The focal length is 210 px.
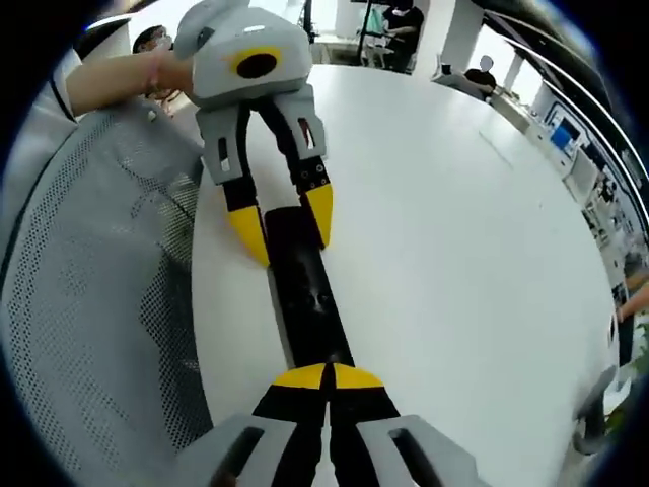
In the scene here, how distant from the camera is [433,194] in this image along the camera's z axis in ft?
0.703

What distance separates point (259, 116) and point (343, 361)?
0.352 m

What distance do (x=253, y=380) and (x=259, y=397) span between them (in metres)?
0.012

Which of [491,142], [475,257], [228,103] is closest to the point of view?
[228,103]

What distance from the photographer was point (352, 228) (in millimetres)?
183

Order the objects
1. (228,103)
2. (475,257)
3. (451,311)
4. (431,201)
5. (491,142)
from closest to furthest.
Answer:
(228,103) < (451,311) < (475,257) < (431,201) < (491,142)

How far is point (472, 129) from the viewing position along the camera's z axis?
0.346 metres

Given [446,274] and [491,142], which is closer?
[446,274]

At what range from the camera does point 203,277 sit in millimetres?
154

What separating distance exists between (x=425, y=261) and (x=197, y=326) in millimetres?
196

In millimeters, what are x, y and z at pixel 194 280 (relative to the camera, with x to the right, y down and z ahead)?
(-108, 17, 152)

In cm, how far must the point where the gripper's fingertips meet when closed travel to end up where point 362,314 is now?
3.2

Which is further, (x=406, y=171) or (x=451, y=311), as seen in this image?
(x=406, y=171)

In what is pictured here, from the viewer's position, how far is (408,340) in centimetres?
14.3

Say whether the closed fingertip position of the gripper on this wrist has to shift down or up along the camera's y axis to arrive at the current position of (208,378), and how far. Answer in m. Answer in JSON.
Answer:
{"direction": "down", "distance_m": 0.030}

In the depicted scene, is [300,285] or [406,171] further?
[406,171]

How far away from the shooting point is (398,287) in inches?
6.36

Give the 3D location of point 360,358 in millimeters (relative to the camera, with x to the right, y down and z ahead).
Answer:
(24, 68, 136)

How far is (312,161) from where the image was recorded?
14.3 centimetres

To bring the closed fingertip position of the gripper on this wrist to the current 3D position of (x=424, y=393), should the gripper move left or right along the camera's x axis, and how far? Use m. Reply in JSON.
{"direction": "right", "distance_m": 0.062}

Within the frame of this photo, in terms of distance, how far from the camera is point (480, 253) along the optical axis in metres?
0.183

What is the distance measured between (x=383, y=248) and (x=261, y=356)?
129 mm

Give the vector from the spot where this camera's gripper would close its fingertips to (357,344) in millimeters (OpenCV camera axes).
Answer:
(11, 4, 13)

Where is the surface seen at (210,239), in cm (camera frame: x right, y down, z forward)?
(-10.2, -1.8, 17.0)

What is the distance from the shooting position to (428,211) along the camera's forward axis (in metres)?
0.201

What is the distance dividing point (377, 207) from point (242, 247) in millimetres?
128

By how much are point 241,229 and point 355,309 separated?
0.101 m
